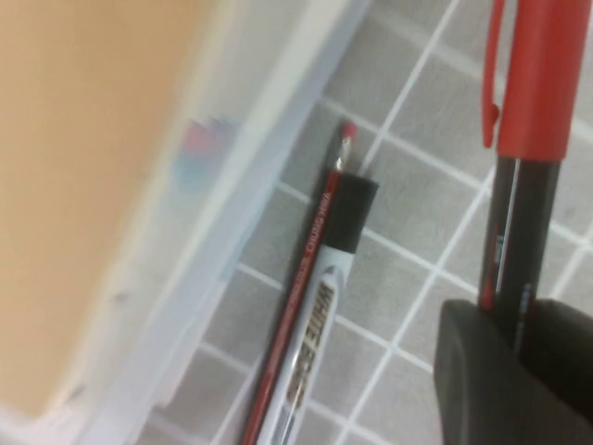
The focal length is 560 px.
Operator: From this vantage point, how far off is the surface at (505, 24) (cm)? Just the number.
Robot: 23.9
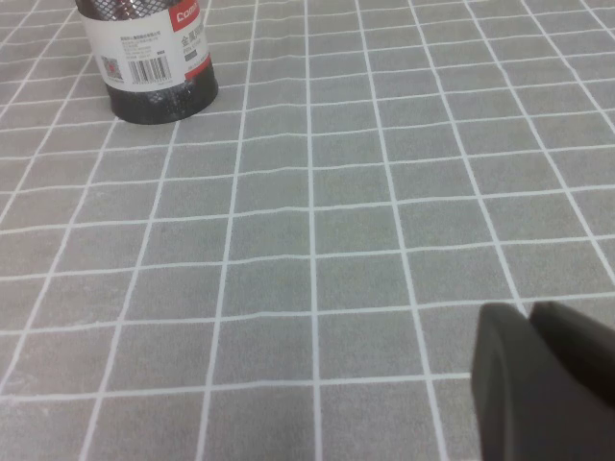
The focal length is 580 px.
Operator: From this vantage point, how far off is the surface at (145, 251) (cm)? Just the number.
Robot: 33.0
